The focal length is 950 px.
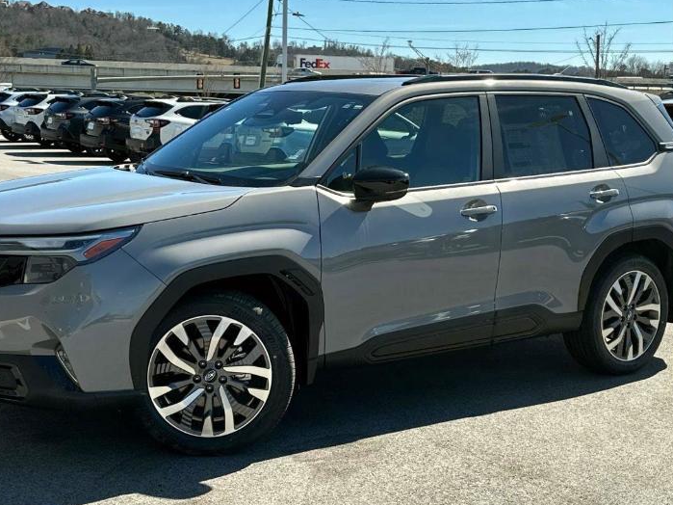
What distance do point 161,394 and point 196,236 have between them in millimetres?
741

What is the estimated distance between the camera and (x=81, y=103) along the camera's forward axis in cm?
2718

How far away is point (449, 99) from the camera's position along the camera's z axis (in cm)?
529

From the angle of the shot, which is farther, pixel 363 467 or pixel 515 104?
pixel 515 104

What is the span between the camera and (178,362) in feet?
14.2

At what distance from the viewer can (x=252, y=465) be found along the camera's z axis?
4444 mm

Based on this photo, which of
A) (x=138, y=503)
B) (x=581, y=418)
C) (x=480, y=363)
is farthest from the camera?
(x=480, y=363)

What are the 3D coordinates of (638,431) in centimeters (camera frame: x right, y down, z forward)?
(159, 94, 506)

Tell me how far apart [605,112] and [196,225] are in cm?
302

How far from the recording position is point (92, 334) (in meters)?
4.06

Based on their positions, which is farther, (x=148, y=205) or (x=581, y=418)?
(x=581, y=418)

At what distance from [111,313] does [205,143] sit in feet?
5.34

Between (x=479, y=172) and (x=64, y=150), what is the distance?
24682 mm

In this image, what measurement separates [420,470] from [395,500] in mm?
368

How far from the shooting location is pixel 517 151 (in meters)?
5.46

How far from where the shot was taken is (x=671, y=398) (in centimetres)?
563

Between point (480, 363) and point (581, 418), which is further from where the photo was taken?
point (480, 363)

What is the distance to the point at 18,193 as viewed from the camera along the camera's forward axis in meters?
4.71

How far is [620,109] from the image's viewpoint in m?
6.13

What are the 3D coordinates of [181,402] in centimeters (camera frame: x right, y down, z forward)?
(-71, 69, 437)

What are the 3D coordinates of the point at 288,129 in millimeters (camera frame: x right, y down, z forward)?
(-266, -677, 5198)

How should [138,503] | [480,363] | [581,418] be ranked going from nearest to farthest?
[138,503]
[581,418]
[480,363]

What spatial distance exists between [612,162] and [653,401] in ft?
4.84
